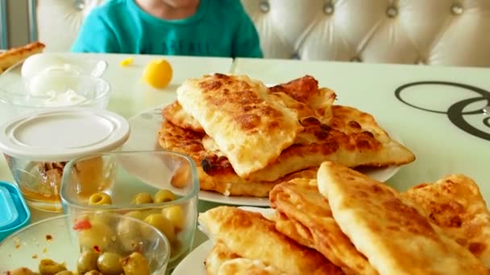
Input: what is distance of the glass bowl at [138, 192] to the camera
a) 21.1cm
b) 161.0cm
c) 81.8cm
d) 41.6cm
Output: c) 81.8cm
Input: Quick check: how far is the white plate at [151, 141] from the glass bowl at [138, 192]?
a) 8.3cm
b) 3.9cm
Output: a) 8.3cm
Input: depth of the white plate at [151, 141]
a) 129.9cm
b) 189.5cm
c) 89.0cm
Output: c) 89.0cm
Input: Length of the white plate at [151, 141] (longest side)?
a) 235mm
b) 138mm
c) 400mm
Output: a) 235mm
